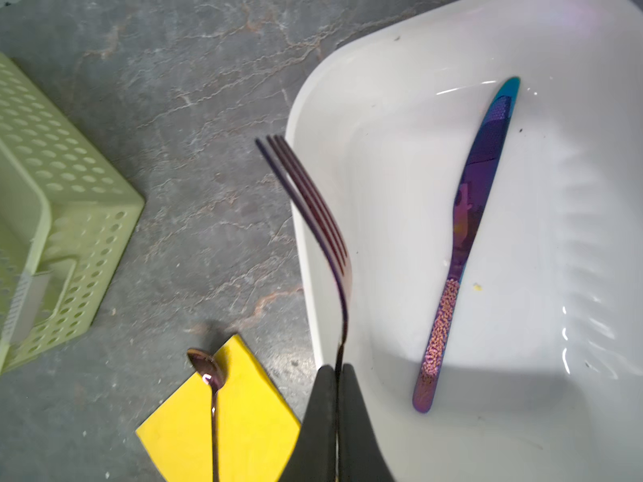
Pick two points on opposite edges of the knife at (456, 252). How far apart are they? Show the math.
True size ≈ 22.3 cm
Edge pixels: (414, 407), (503, 84)
Size in the image = √((503 − 414)² + (407 − 84)²) = 335 px
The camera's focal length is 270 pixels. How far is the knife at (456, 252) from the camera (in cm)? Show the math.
Depth = focal length × true size ÷ size in the image = 270 × 22.3 ÷ 335 = 18.0 cm
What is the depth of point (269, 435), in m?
0.262
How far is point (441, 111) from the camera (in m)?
0.182
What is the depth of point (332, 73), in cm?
14.7
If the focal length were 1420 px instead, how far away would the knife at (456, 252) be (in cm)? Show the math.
Depth = focal length × true size ÷ size in the image = 1420 × 22.3 ÷ 335 = 94.5 cm
